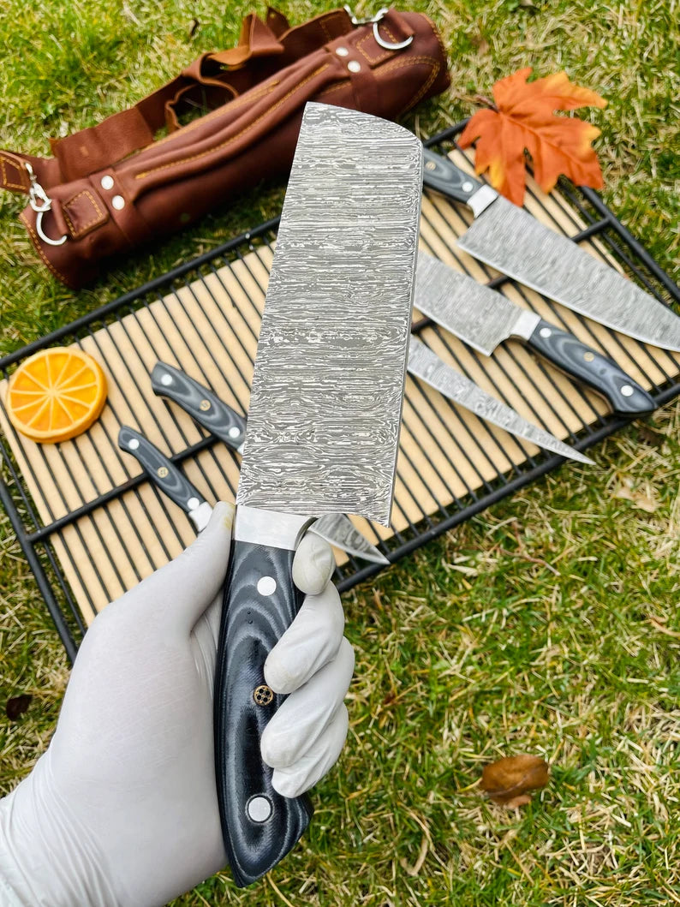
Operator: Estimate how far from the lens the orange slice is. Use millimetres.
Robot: about 699 millimetres
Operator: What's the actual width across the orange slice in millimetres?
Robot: about 70 millimetres
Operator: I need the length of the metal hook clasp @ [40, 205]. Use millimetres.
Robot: about 61 millimetres
